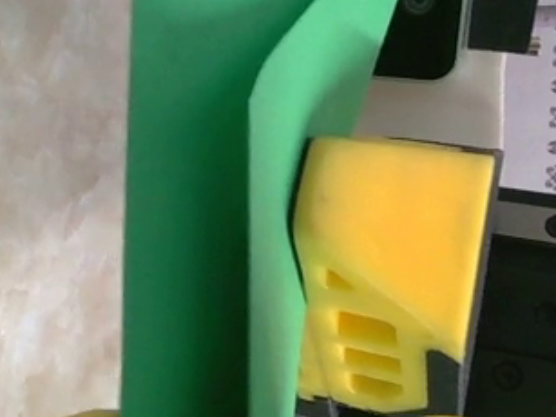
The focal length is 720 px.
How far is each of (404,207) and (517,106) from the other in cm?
63.5

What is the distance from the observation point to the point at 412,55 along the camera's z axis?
0.18m

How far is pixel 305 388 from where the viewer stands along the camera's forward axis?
140mm

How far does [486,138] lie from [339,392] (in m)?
0.08

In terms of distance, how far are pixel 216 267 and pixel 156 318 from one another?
10 millimetres

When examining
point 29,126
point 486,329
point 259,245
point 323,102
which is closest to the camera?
point 259,245

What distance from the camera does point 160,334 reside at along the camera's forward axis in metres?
0.07

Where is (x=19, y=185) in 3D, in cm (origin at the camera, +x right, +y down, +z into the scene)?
(-12.5, -1.1, 34.3)

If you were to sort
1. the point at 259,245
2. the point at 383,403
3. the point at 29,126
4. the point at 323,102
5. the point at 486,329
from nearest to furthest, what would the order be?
the point at 259,245
the point at 323,102
the point at 383,403
the point at 486,329
the point at 29,126

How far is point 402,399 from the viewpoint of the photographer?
13.0cm

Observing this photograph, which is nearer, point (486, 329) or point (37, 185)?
point (486, 329)

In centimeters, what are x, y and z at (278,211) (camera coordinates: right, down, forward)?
(0.0, 0.0, 9.5)

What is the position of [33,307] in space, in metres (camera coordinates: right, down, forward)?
(-0.125, 0.050, 0.363)

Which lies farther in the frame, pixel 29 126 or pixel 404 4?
pixel 29 126

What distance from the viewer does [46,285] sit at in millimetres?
373

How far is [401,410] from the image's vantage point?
0.13 meters

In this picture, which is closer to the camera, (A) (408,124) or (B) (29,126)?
(A) (408,124)

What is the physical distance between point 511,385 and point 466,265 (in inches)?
2.52

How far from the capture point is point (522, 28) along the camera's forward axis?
178 millimetres

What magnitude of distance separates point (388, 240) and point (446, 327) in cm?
1.6

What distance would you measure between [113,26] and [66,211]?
0.400 feet

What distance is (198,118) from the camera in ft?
0.25

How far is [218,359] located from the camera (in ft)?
0.28
